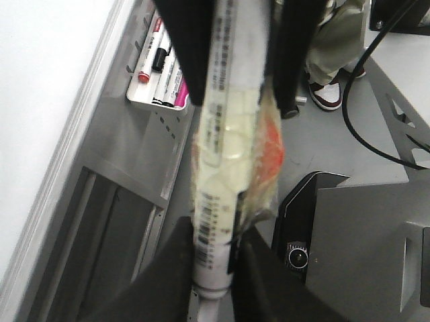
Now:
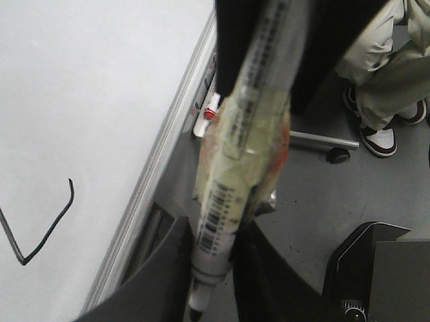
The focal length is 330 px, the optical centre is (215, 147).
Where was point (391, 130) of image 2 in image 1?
[337, 84]
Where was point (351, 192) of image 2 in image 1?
[300, 145]
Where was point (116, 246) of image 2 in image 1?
[37, 212]
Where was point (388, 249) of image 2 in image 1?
[325, 196]
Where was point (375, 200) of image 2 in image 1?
[321, 151]
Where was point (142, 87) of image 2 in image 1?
[52, 56]
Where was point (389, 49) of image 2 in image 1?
[331, 5]
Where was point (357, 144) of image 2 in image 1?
[305, 99]
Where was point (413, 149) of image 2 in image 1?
[357, 102]
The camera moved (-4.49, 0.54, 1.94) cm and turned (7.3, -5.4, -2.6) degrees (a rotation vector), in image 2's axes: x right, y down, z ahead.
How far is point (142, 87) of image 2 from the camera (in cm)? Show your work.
Match in image 1: (52, 56)
Lens distortion: small
Without the rotation = (52, 56) rotated by (-7.3, 5.4, 2.6) degrees = (96, 97)
Disparity in x = 96 - 142 = -46 px
Pixels from centre = 96 - 215 = -119 px
Depth = (focal length * move right - pixels from centre * move ahead) / disparity = (330 * (-4.49) - (-119) * 1.94) / (-46) = (-1481.7 - (-230.86)) / (-46) = -1250.84 / (-46) = 27.2 cm
